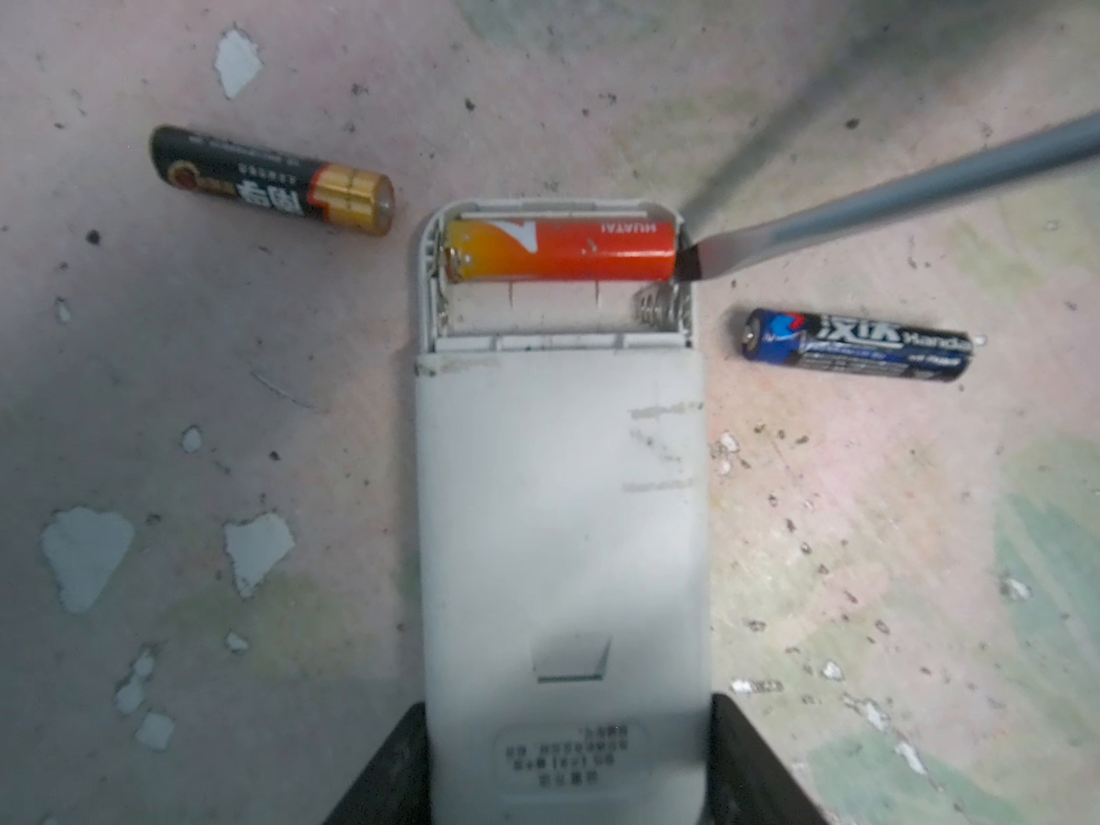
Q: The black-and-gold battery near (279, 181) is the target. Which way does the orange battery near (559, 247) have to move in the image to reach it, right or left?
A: left
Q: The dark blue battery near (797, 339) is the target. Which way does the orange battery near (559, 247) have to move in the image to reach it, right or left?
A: right
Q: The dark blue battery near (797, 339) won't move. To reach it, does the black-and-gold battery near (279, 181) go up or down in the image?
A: down
